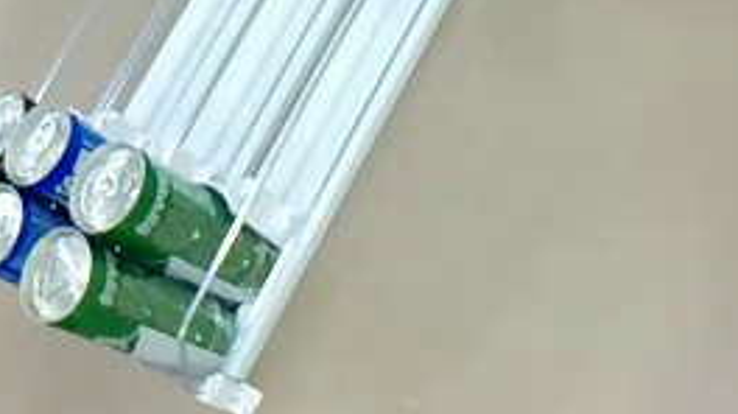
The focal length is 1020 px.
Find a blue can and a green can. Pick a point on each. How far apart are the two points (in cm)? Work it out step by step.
Blue can: pixel (43, 155), depth ~ 54.8 cm
Green can: pixel (135, 208), depth ~ 50.5 cm
Offset across the image ~ 7.3 cm
Depth offset = 54.8 - 50.5 = 4.3 cm
Distance = sqrt(offset across the image**2 + depth offset**2) = sqrt(7.3**2 + 4.3**2) = 8.5 cm
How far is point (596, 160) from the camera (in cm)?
55.6
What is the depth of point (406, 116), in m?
0.625
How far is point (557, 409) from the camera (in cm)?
51.0
